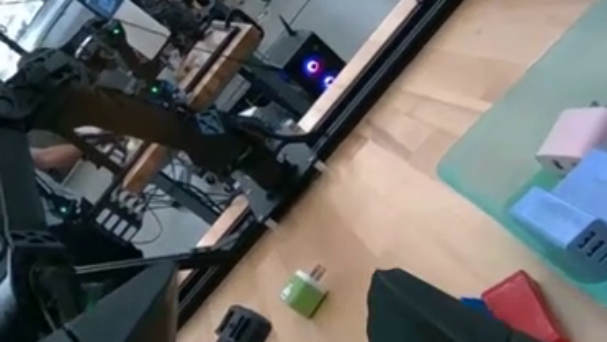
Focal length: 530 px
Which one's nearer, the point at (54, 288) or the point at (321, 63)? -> The point at (54, 288) is the nearer one.
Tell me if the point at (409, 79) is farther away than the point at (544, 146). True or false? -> True
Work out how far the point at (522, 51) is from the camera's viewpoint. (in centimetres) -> That's 57.2 cm.
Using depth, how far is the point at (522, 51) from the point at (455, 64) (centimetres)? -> The distance is about 9.4 cm.
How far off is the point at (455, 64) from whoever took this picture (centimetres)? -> Maybe 65.6 cm.
